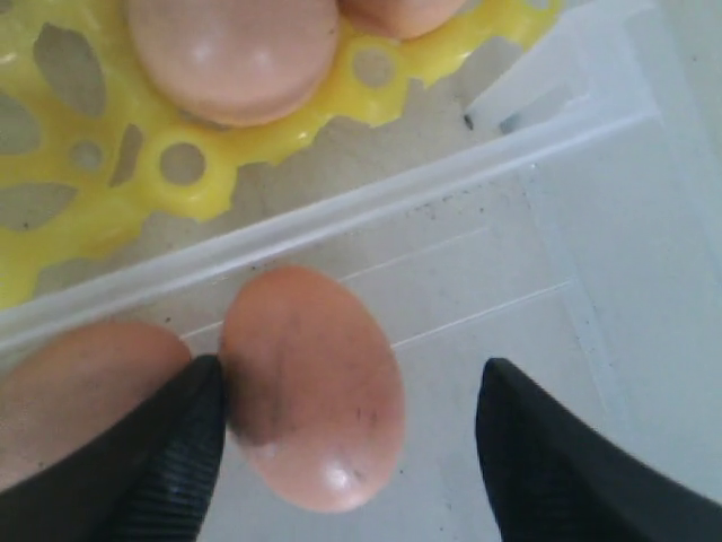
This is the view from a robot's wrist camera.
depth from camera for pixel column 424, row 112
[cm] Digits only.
17.1
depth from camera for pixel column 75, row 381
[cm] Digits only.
11.1
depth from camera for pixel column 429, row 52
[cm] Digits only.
13.6
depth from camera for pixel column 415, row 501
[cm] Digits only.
16.6
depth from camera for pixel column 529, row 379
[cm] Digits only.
10.7
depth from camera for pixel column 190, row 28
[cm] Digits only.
10.4
